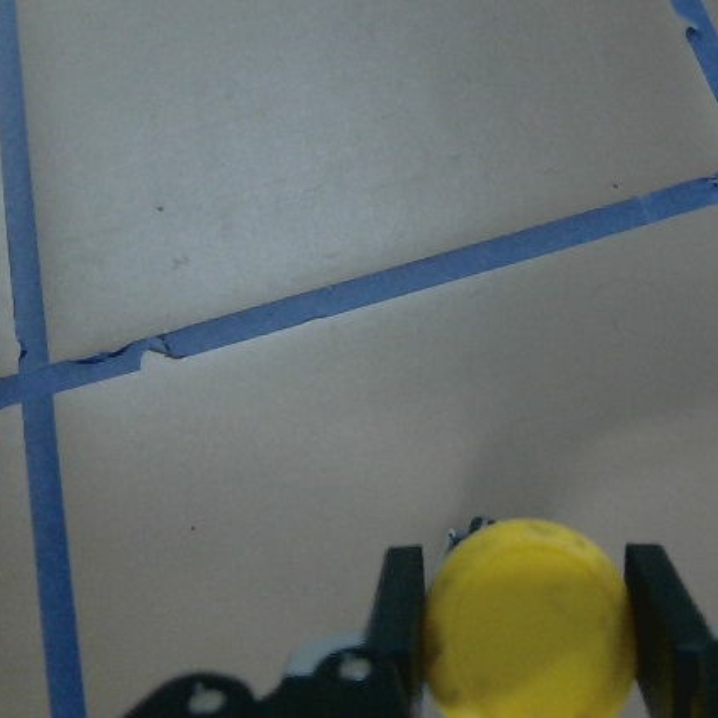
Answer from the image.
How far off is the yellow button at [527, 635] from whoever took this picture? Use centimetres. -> 13.8 centimeters.
